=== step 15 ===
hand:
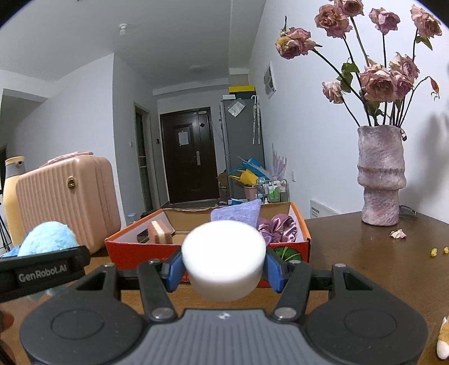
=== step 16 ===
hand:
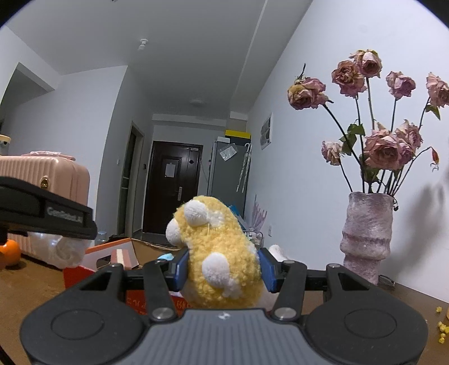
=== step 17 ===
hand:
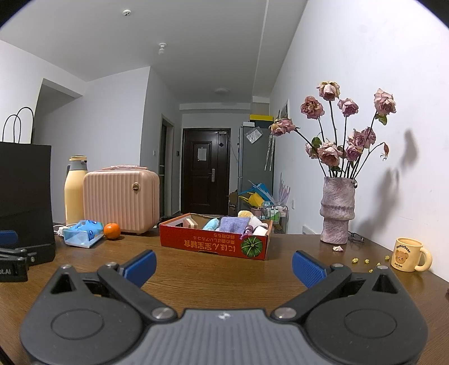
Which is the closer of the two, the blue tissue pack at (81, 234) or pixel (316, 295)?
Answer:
pixel (316, 295)
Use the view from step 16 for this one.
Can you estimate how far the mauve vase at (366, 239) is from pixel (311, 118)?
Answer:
1.06 m
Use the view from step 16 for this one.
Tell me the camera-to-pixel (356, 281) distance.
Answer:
0.07 m
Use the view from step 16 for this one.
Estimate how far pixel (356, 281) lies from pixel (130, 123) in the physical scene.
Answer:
3.70 m
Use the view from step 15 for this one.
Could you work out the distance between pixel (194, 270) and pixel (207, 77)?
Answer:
4.60 m
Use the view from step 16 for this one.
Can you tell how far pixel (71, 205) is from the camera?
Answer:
0.10 m
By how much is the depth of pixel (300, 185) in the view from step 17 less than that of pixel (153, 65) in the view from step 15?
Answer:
1.07 m
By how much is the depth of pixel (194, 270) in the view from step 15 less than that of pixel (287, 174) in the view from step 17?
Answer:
2.25 m
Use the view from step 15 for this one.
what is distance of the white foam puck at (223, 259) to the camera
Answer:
0.12 m
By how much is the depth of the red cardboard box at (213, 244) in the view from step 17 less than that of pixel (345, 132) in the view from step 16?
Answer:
0.24 m
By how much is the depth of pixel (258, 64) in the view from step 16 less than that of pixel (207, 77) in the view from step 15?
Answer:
1.72 m
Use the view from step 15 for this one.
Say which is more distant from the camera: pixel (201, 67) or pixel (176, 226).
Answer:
pixel (201, 67)
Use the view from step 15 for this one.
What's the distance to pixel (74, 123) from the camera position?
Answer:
2.29 m
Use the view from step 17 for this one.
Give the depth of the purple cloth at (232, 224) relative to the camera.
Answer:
0.62 m
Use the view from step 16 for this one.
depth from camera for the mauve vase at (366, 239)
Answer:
0.38 m
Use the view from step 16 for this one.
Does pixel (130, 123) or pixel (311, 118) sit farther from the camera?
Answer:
pixel (130, 123)
